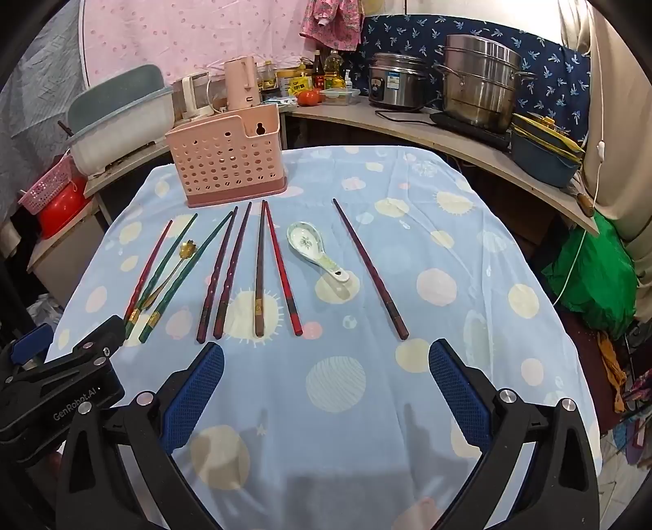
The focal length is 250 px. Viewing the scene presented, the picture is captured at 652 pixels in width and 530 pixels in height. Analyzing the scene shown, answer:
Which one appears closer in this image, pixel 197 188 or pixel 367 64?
pixel 197 188

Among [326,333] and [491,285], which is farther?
[491,285]

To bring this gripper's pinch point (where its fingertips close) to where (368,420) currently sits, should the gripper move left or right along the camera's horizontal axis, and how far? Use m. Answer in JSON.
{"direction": "right", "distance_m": 0.029}

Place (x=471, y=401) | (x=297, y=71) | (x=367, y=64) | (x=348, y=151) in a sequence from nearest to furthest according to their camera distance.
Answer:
(x=471, y=401) < (x=348, y=151) < (x=297, y=71) < (x=367, y=64)

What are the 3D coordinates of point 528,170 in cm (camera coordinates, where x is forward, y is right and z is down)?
(47.3, 53.6, -27.7)

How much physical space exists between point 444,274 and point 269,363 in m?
0.205

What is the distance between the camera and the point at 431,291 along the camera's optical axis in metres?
0.249

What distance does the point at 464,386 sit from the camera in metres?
0.076

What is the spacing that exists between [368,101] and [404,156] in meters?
0.823

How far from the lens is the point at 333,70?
37.26 inches

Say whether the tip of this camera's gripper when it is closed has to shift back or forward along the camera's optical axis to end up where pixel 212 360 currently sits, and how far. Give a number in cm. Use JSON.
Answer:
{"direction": "back", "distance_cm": 3.2}

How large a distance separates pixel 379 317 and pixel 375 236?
0.387 ft

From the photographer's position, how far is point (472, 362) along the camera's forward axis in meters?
0.189

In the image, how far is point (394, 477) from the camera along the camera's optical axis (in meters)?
0.132

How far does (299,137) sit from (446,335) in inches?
41.60

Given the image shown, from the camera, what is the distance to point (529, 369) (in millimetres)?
170

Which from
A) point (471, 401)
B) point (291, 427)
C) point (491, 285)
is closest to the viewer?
point (471, 401)

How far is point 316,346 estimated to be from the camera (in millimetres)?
215

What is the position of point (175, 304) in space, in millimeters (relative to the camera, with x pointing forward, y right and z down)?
(249, -173, 34)

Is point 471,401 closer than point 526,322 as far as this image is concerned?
Yes

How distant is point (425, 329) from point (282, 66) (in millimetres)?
1442

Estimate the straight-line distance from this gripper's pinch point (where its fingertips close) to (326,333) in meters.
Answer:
0.096

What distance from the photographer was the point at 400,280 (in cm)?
26.2

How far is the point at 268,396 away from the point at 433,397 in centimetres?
13.2

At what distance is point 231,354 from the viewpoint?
0.207 metres

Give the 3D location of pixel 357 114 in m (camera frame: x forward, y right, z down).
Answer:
(0.773, 0.108, -0.573)

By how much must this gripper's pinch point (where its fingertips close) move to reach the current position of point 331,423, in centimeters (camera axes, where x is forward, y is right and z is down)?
(3.6, 0.2, 7.4)
